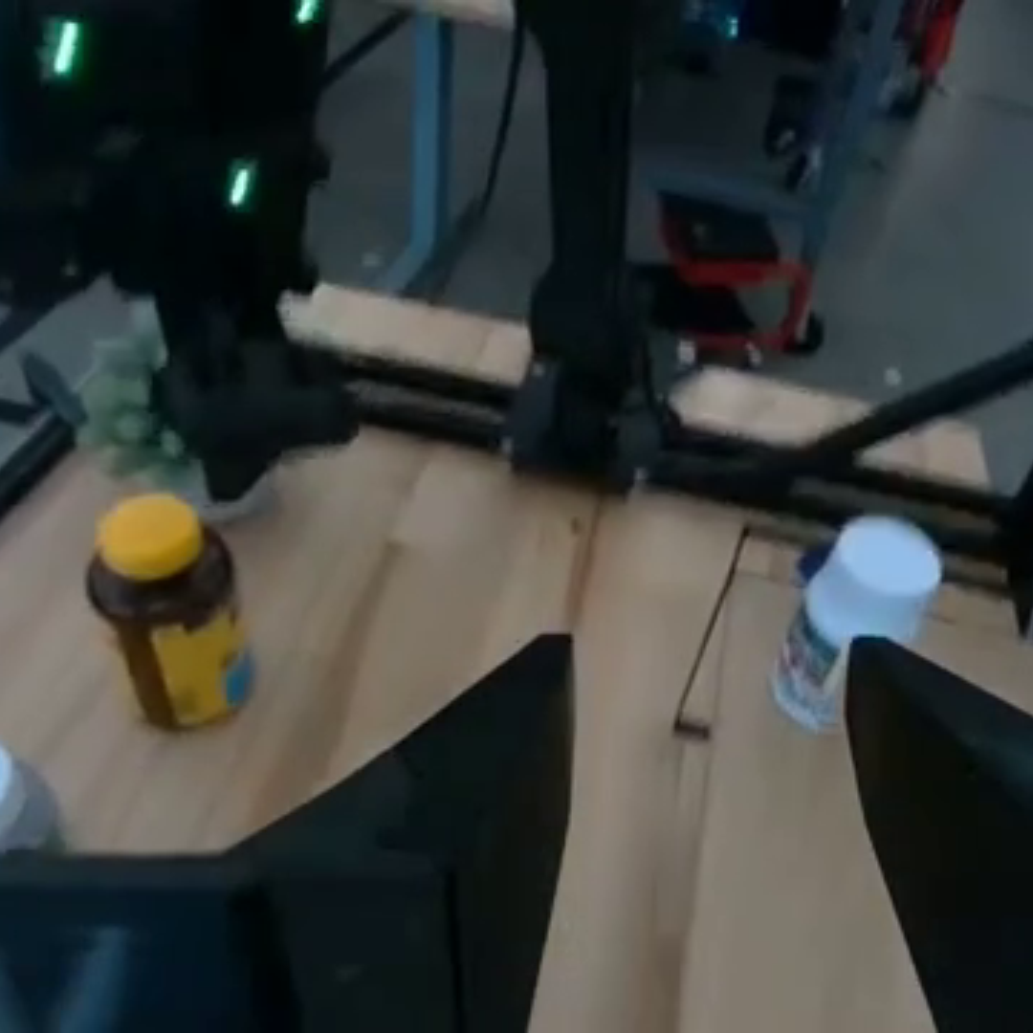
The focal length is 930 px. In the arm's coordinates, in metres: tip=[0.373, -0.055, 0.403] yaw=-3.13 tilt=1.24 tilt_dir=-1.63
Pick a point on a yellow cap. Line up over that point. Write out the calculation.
Yellow cap: pixel (153, 520)
Spot straight below the gripper: below the picture
Error right in the picture ~ -0.216 m
Error up in the picture ~ 0.295 m
Picture right, in the arm's axes = (cos(yaw), sin(yaw)) = (cos(-3.13), sin(-3.13)) = (-1.000, -0.012)
Picture up, in the arm's axes = (-sin(yaw), cos(yaw)) = (0.012, -1.000)
Move = error right * picture right + error up * picture up = -0.216 * (-1.000, -0.012) + 0.295 * (0.012, -1.000) = (0.220, -0.292) m
Target = tip + move = (0.373, -0.055) + (0.220, -0.292) = (0.593, -0.347) m
Length of the move = sqrt(0.220**2 + (-0.292)**2) = 0.366 m
Already lined up (within 0.02 m)? 0.366 >= 0.02, so no
